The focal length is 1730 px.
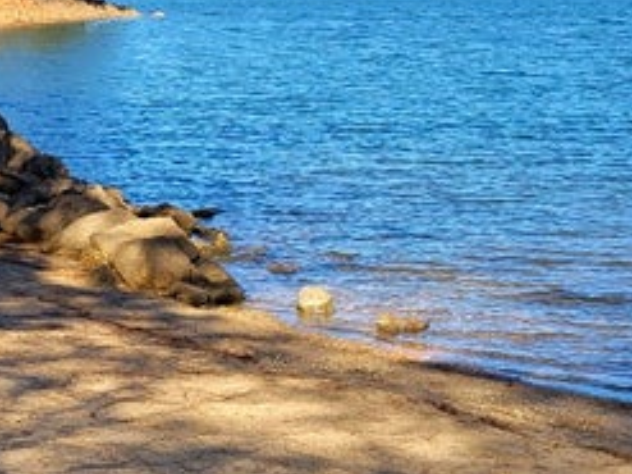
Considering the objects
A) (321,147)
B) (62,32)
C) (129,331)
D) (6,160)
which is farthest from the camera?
(62,32)

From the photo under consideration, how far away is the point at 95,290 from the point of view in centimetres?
1403

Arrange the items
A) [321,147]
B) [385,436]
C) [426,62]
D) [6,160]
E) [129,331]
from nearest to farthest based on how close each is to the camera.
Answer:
[385,436] → [129,331] → [6,160] → [321,147] → [426,62]

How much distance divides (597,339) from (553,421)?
3.51 m

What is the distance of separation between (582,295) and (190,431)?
7.75 meters

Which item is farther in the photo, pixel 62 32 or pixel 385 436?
pixel 62 32

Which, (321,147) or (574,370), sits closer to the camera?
(574,370)

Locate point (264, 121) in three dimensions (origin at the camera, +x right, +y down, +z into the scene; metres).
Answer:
(-1.03, -2.31, 34.94)

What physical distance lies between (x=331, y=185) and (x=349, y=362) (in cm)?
1237

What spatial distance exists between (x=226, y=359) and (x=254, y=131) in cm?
2175

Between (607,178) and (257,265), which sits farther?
(607,178)

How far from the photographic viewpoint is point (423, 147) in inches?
1173

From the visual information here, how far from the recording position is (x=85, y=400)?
30.1 ft

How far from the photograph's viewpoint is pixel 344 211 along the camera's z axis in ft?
70.4

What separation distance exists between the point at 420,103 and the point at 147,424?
31088mm

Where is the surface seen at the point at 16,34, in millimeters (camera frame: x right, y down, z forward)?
(-13087, -8875, 75224)

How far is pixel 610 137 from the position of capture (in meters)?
31.5

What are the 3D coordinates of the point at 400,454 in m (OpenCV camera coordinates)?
(0.41, 1.07, 8.58)

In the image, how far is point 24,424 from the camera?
8.38 metres

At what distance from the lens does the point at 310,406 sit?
31.4 ft

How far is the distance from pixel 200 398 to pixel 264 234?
1025cm

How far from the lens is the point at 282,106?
128 feet

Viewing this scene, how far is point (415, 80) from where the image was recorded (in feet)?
156
